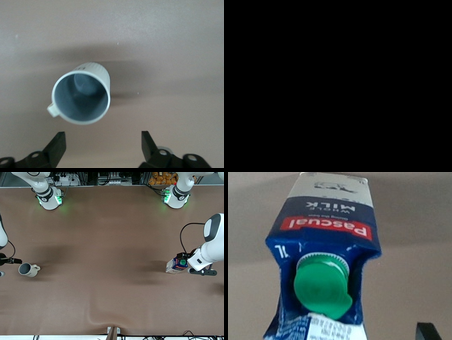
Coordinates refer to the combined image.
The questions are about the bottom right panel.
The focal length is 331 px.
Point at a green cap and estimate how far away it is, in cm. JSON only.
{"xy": [320, 283], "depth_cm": 17.9}
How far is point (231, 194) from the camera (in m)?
0.368
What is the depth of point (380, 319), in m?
0.423
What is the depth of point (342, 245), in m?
0.185
